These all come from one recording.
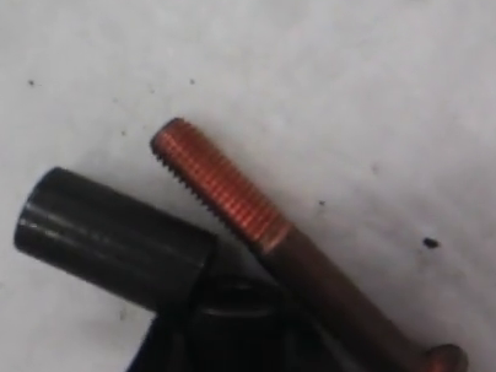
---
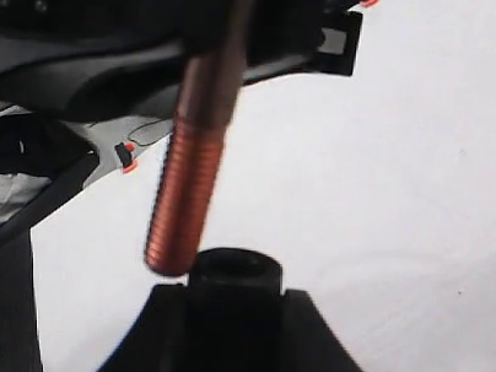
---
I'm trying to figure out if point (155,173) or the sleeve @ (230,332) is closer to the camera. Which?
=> sleeve @ (230,332)
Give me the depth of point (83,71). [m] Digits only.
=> 0.116
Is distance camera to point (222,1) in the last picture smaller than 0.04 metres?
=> Nope
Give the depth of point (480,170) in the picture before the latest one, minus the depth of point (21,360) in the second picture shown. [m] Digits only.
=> -0.381
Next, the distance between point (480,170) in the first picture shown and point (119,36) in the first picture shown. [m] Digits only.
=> 0.075
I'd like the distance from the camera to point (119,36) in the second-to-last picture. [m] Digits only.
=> 0.119
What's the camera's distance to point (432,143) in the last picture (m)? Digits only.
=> 0.443
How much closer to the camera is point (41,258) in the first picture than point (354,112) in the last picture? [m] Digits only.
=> 0.410
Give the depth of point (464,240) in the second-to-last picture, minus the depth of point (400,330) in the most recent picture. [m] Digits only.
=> -0.219
